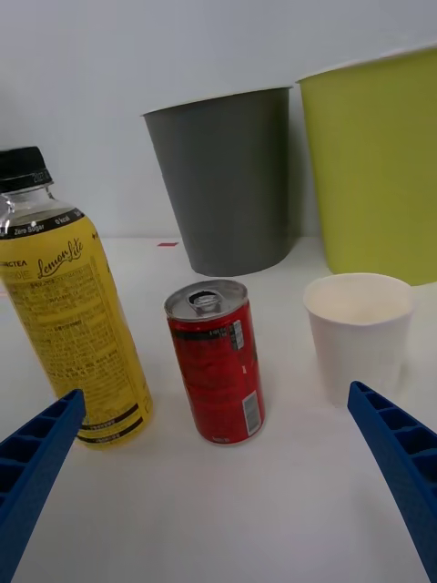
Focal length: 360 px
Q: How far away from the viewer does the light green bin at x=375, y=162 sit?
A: around 34.8 centimeters
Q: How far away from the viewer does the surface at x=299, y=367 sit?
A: around 30.8 centimeters
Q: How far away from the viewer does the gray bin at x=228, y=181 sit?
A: around 44.3 centimeters
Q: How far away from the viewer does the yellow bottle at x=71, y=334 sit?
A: around 21.5 centimeters
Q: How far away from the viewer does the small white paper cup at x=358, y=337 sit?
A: around 21.3 centimeters
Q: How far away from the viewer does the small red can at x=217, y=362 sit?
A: around 21.1 centimeters
